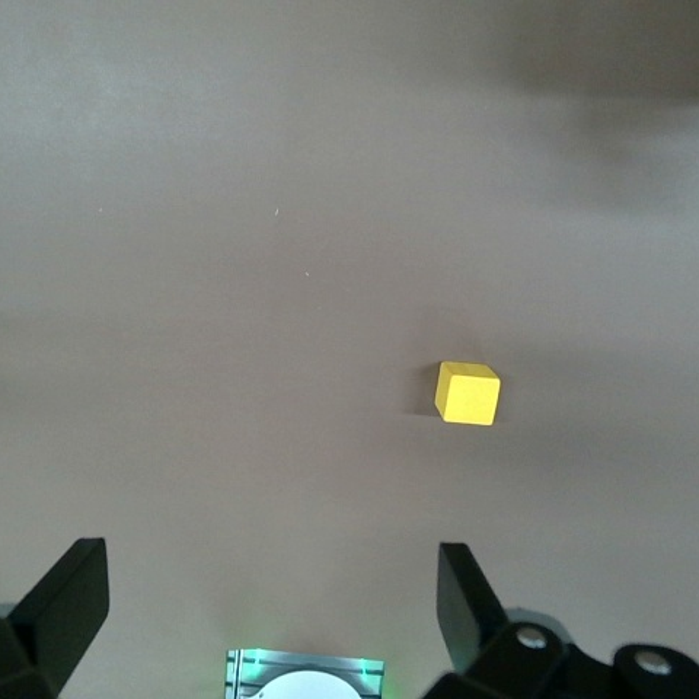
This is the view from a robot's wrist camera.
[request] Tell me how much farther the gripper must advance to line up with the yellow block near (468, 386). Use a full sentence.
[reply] The approach depth from the fingertips to the yellow block near (468, 386) is about 383 mm.
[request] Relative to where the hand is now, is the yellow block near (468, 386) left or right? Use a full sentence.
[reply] For alignment with the yellow block near (468, 386), the direction of travel is right.
